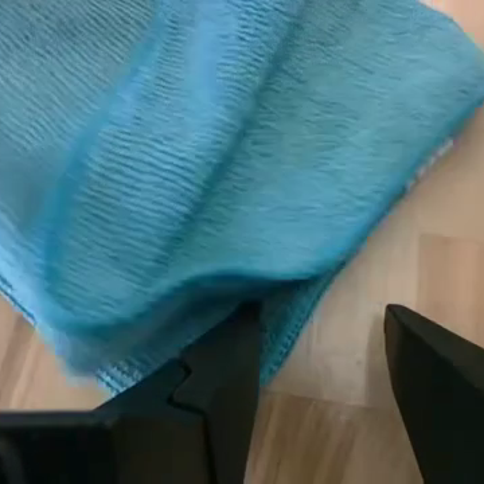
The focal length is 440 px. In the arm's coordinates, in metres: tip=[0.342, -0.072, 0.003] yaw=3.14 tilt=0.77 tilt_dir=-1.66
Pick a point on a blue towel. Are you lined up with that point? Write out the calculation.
Blue towel: at (156, 153)
Spot straight below the gripper: (324, 321)
Gap right in the image ≈ -0.043 m
Gap up in the image ≈ 0.039 m
Image right, in the arm's axes = (cos(yaw), sin(yaw)) = (cos(3.14), sin(3.14)) = (-1.000, 0.002)
Image up, in the arm's axes = (-sin(yaw), cos(yaw)) = (-0.002, -1.000)
Move = gap right · image right + gap up · image up = -0.043 · (-1.000, 0.002) + 0.039 · (-0.002, -1.000) = (0.043, -0.039) m
Target = tip + move = (0.342, -0.072) + (0.043, -0.039) = (0.385, -0.111) m
Length of the move = √(0.043² + (-0.039)²) = 0.058 m
Lined up (within 0.02 m)? 0.058 ≥ 0.02, so no
